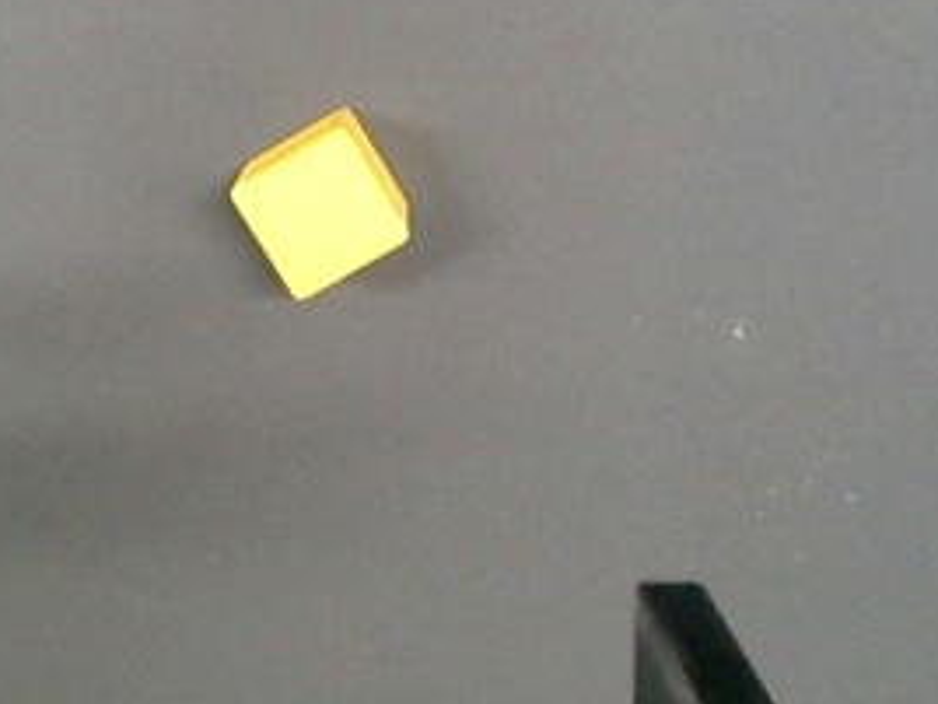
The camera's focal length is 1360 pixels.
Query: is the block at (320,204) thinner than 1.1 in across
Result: No.
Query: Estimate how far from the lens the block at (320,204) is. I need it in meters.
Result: ~0.513 m.
